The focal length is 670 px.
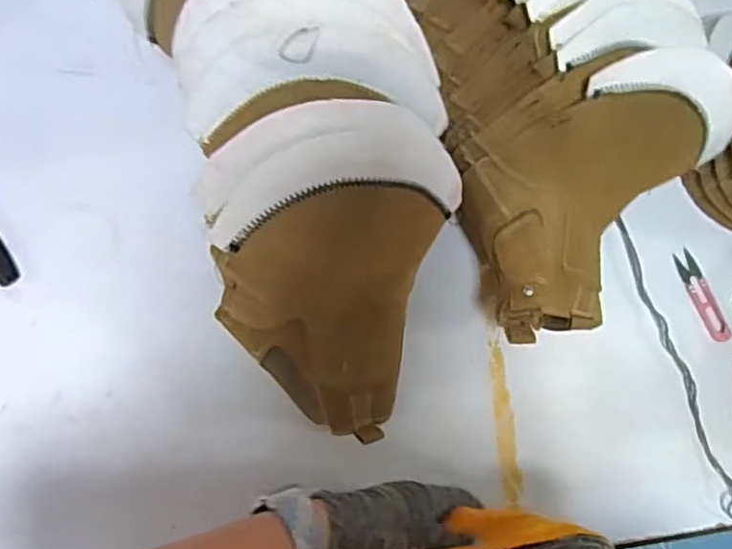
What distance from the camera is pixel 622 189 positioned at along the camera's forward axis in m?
0.57

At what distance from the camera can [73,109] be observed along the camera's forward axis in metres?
0.65

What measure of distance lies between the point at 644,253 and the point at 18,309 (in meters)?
0.59

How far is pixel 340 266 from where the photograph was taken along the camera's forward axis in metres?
0.50

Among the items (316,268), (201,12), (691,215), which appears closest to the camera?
(201,12)

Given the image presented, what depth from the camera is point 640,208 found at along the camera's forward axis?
0.66m

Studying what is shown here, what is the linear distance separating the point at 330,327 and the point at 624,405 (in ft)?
1.11

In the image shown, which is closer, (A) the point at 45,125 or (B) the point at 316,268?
(B) the point at 316,268

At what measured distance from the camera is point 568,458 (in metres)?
0.65

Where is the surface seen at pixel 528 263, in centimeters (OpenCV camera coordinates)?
(13.3, -0.7, 52.5)

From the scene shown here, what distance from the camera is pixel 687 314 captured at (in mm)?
658

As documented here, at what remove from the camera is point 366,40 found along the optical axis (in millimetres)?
429

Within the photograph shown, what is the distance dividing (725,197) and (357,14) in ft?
1.43

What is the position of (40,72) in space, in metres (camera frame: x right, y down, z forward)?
(-0.284, -0.177, 0.659)

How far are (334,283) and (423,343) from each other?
0.18m

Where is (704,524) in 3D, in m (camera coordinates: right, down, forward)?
(0.350, 0.258, 0.630)

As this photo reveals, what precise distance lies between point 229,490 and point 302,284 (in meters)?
0.23

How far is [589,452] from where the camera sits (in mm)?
656

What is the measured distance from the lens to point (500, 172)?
0.54m

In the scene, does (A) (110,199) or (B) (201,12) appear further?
(A) (110,199)

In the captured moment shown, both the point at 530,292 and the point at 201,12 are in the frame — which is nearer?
the point at 201,12

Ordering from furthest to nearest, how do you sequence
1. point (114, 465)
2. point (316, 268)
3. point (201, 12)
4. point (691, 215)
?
point (691, 215), point (114, 465), point (316, 268), point (201, 12)

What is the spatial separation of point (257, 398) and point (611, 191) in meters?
0.37
